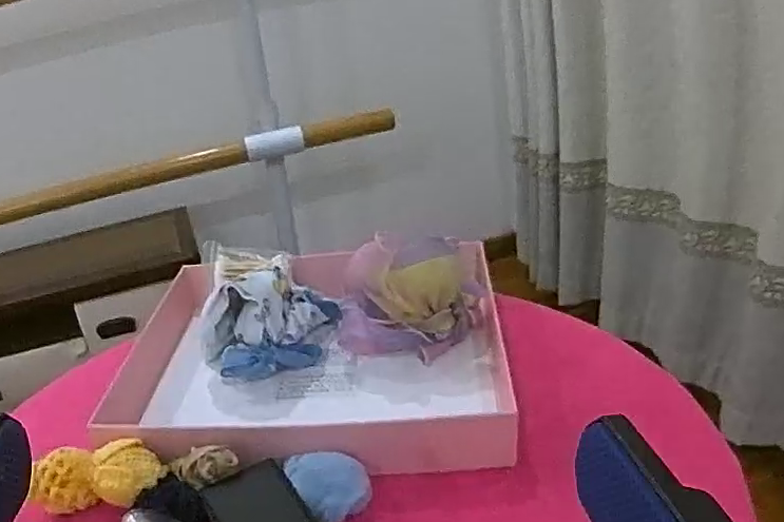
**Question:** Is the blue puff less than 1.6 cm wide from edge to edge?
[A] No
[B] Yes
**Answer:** A

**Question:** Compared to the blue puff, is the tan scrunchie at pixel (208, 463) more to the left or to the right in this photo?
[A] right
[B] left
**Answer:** B

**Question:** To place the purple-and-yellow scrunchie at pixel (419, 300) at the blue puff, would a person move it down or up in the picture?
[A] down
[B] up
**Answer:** A

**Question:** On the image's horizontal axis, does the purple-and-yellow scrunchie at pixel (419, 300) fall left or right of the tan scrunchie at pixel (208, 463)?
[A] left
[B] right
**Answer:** B

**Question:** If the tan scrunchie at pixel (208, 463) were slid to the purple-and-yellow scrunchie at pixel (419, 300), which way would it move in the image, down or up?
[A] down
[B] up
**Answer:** B

